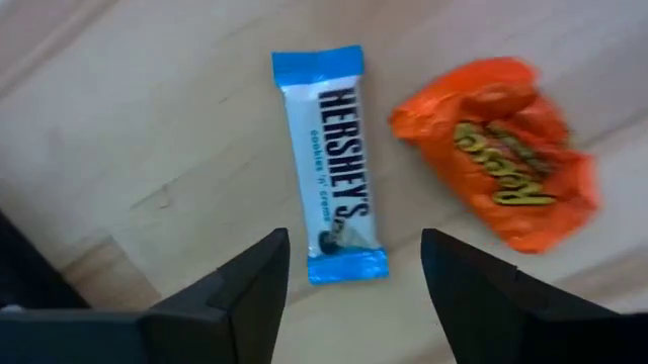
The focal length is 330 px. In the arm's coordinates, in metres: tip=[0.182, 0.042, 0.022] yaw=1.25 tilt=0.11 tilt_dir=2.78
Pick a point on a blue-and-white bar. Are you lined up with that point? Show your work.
Blue-and-white bar: at (332, 165)
Spot straight below the gripper: (351, 217)
Offset right in the image ≈ -0.008 m
Offset up in the image ≈ 0.022 m
Image right, in the arm's axes = (cos(yaw), sin(yaw)) = (cos(1.25), sin(1.25)) = (0.315, 0.949)
Image up, in the arm's axes = (-sin(yaw), cos(yaw)) = (-0.949, 0.315)
Move = offset right × image right + offset up × image up = -0.008 × (0.315, 0.949) + 0.022 × (-0.949, 0.315) = (-0.023, -0.001) m
New position = tip + move = (0.182, 0.042) + (-0.023, -0.001) = (0.159, 0.041) m
Length of the move = √((-0.023)² + (-0.001)²) = 0.023 m
Lined up (within 0.02 m)? 0.023 ≥ 0.02, so no
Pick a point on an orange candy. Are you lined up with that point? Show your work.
Orange candy: at (502, 161)
Spot straight below the gripper: (351, 217)
Offset right in the image ≈ 0.054 m
Offset up in the image ≈ 0.024 m
Image right, in the arm's axes = (cos(yaw), sin(yaw)) = (cos(1.25), sin(1.25)) = (0.315, 0.949)
Image up, in the arm's axes = (-sin(yaw), cos(yaw)) = (-0.949, 0.315)
Move = offset right × image right + offset up × image up = 0.054 × (0.315, 0.949) + 0.024 × (-0.949, 0.315) = (-0.006, 0.059) m
New position = tip + move = (0.182, 0.042) + (-0.006, 0.059) = (0.176, 0.101) m
Length of the move = √((-0.006)² + 0.059²) = 0.059 m
Lined up (within 0.02 m)? 0.059 ≥ 0.02, so no
